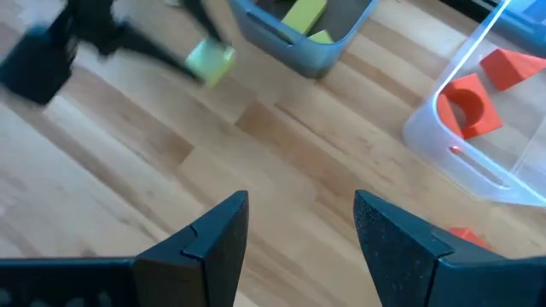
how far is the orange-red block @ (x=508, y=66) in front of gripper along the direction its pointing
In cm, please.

20.6 cm

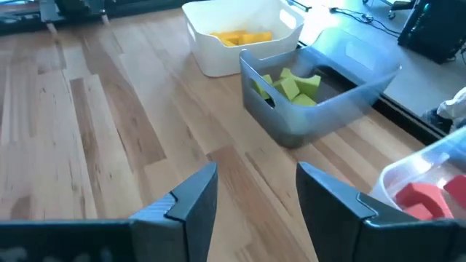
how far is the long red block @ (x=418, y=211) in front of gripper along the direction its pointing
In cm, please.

9.0 cm

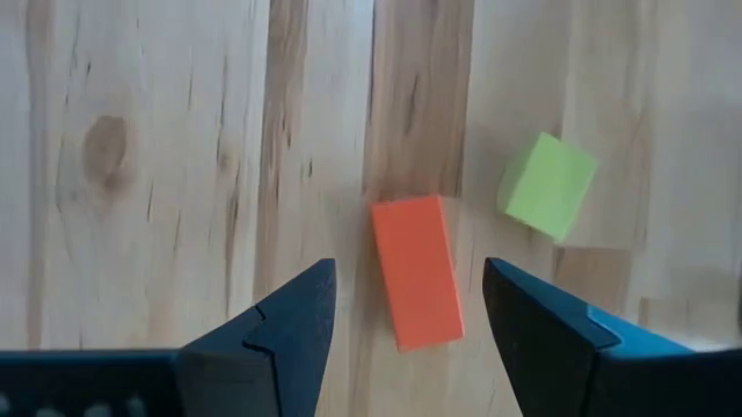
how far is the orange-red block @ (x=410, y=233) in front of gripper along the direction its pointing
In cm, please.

4.1 cm

